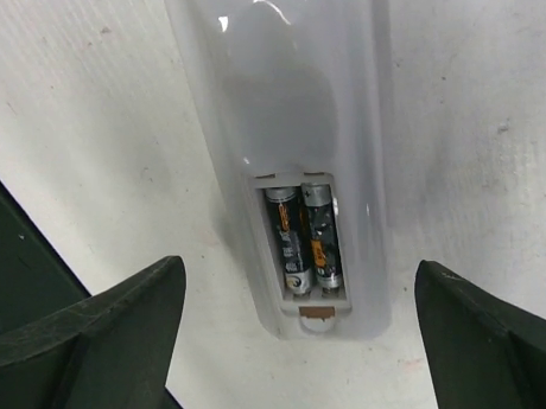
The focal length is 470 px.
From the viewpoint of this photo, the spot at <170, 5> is 12.7cm away.
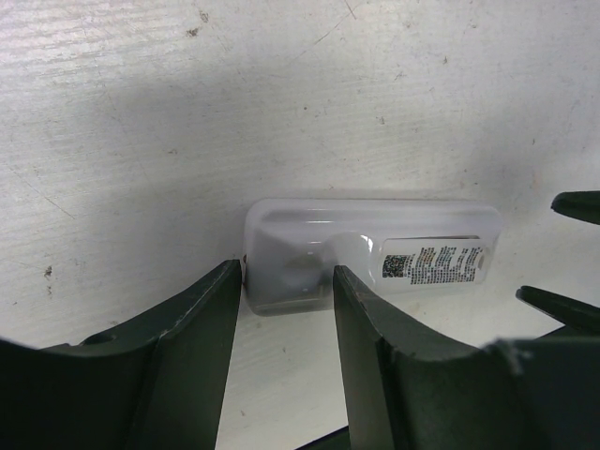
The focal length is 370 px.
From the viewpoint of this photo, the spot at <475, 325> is 23.4cm away.
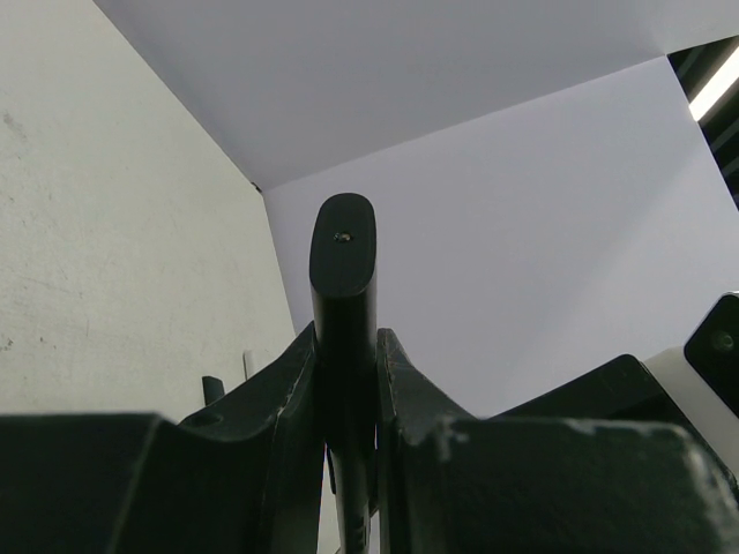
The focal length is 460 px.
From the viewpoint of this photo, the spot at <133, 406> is 36.5cm away.
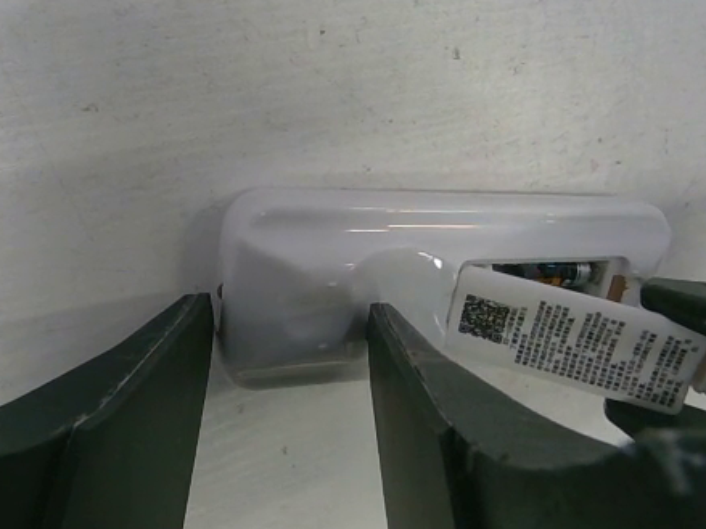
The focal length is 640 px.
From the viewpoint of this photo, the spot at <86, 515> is 7.1cm away.
